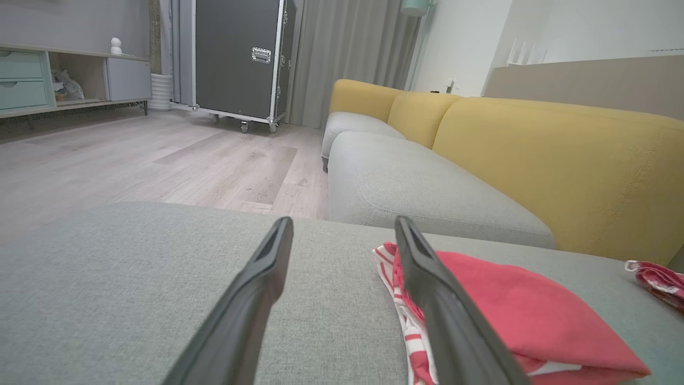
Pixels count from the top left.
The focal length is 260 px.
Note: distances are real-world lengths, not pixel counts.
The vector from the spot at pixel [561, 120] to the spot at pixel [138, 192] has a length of 1.60 m.
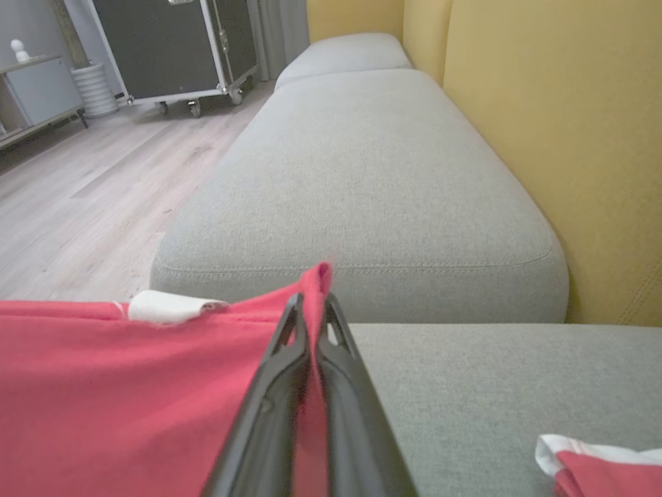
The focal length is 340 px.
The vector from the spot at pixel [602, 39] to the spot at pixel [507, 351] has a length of 0.39 m.
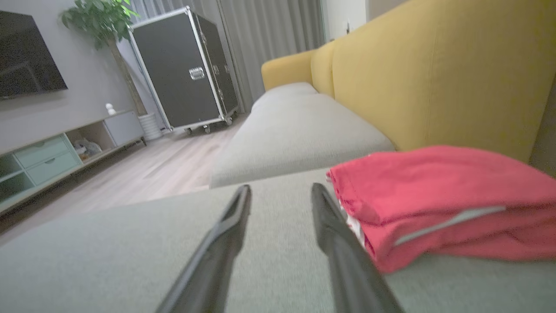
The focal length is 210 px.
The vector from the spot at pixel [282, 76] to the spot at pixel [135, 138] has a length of 1.99 m.
